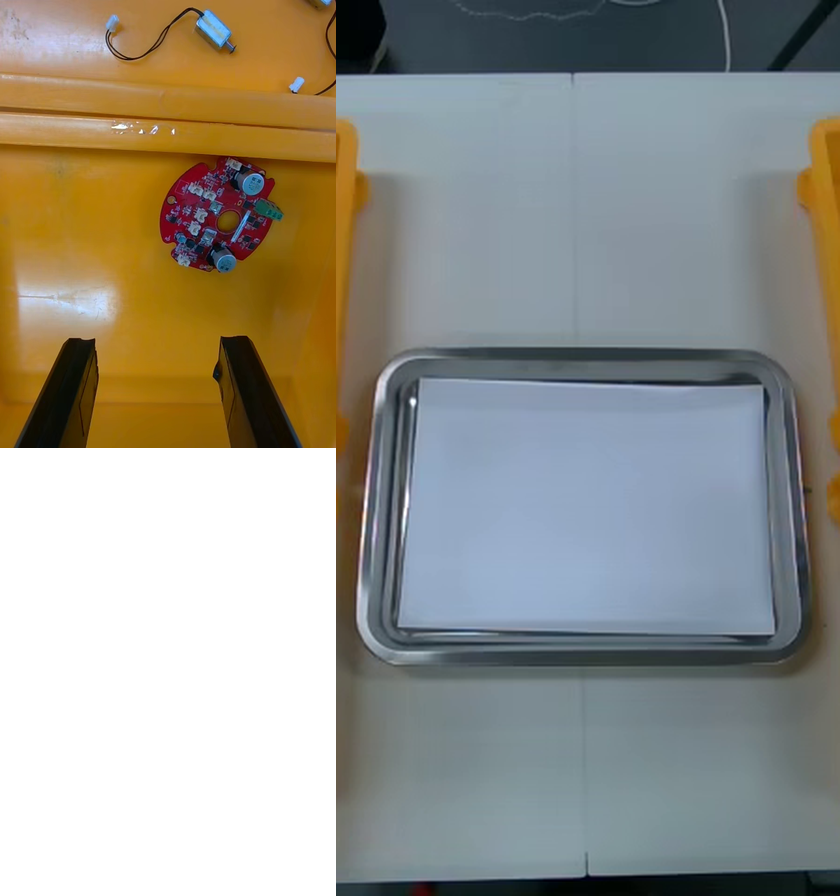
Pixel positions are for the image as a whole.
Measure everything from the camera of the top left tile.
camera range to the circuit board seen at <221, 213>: 21 cm.
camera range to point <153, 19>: 17 cm.
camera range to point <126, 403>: 29 cm.
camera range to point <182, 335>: 26 cm.
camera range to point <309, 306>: 25 cm.
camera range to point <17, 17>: 17 cm.
